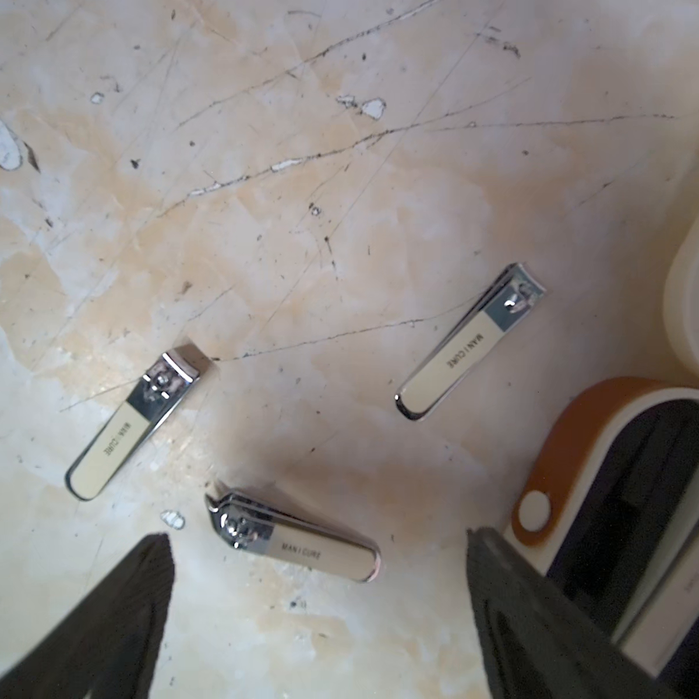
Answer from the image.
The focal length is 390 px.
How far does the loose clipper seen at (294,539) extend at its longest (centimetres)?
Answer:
6.2
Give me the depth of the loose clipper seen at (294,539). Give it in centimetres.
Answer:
13.1
